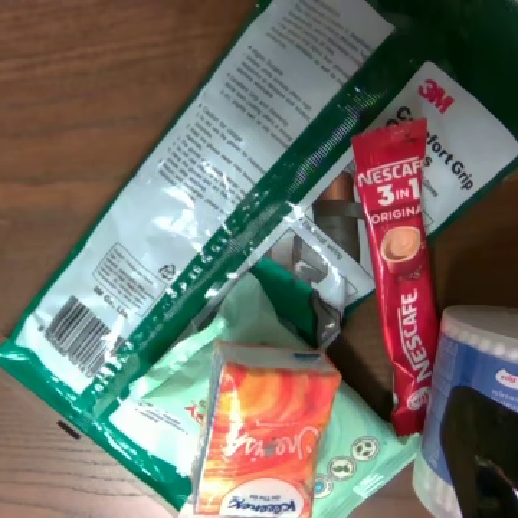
If the white barcode label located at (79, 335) were picked up and set down at the packet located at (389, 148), it would have traveled across the image to the right.
In image terms, the vertical direction the white barcode label must move to reach the packet is up.
